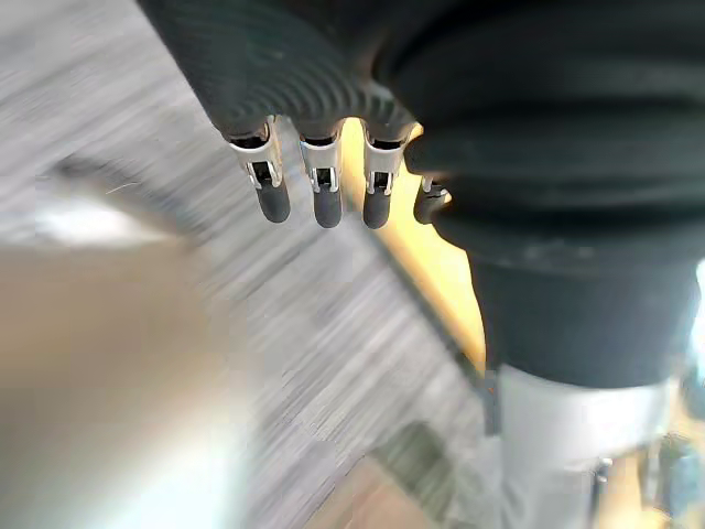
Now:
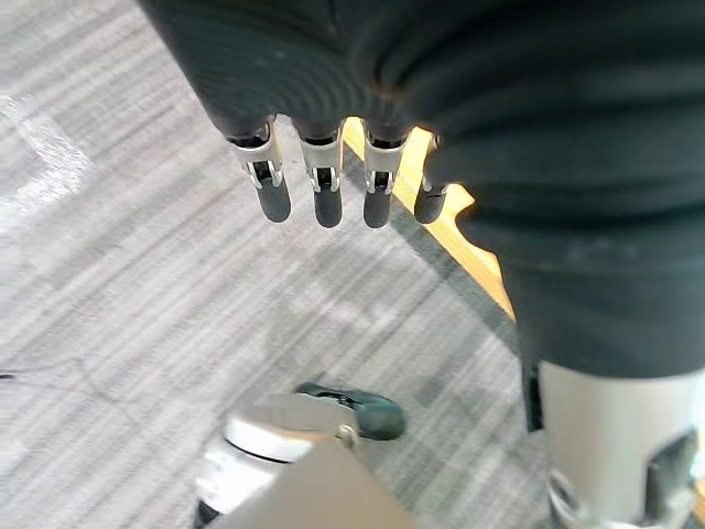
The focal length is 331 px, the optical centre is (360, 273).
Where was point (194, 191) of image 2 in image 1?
[31, 44]
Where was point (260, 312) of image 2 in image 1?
[121, 216]
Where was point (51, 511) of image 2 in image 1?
out of view
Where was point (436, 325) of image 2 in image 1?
[327, 255]
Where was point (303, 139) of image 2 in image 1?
on the gripper
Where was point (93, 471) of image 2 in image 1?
out of view
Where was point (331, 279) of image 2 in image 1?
[216, 191]
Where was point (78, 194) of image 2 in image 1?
out of view
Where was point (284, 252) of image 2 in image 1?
[158, 149]
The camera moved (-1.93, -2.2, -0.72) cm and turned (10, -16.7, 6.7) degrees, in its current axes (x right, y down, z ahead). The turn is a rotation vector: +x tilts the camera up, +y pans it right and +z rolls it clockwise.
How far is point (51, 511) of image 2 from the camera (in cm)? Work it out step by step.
In image 1: out of view, so can't triangulate
Depth: about 44.2 cm
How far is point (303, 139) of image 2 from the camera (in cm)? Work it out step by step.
In image 1: it moves with the camera, so can't triangulate
Depth: about 13.6 cm
